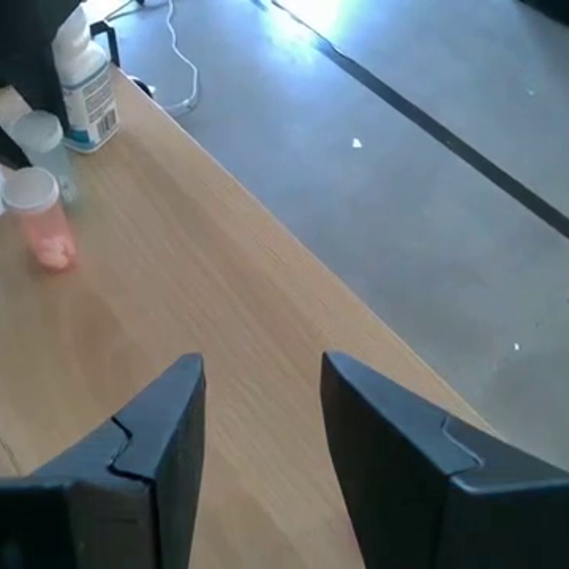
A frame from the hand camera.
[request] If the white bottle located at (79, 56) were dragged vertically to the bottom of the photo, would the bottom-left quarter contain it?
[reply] yes
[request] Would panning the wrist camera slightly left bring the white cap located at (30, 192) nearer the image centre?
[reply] yes
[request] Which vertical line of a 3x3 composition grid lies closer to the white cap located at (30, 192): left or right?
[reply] left
